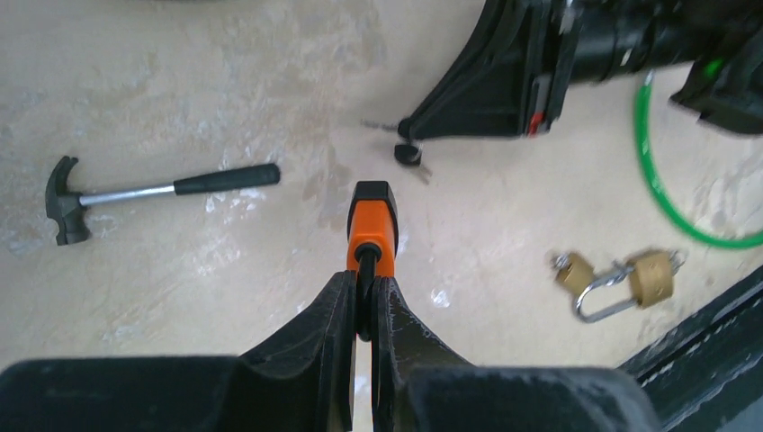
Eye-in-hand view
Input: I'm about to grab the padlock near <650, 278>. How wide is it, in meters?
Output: I'd estimate 0.051 meters.
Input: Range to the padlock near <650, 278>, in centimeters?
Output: It's about 42.7 centimeters away.
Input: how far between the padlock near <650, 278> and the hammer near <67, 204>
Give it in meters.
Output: The distance is about 0.552 meters.
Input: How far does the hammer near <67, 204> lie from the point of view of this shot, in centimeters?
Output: 28.3 centimeters.
